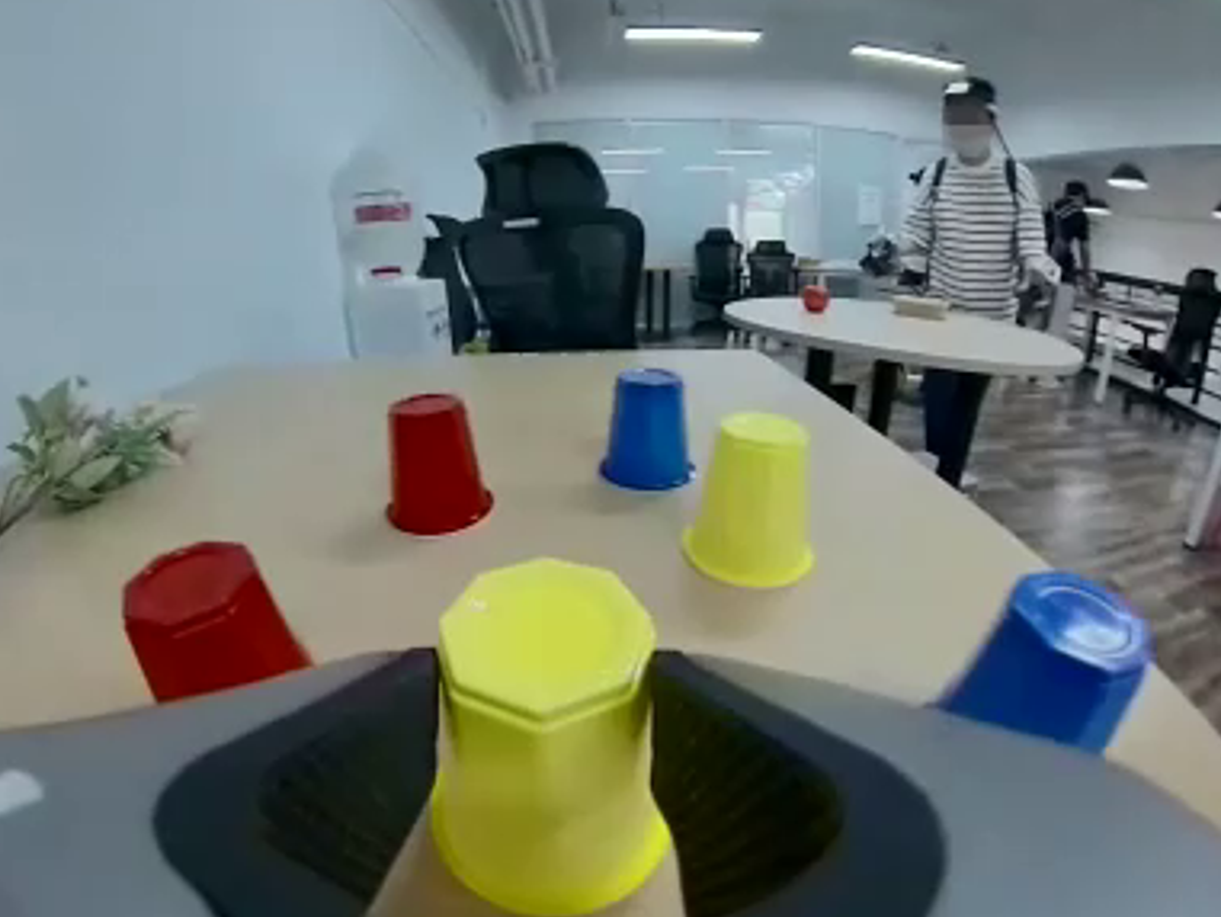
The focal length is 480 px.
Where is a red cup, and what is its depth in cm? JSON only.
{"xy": [437, 492], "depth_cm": 29.4}
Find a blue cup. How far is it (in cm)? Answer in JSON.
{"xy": [645, 450], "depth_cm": 33.8}
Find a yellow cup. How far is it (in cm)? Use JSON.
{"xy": [546, 822], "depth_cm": 9.7}
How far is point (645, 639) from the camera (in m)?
0.10
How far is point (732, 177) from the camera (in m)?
4.73
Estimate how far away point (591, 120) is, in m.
4.71
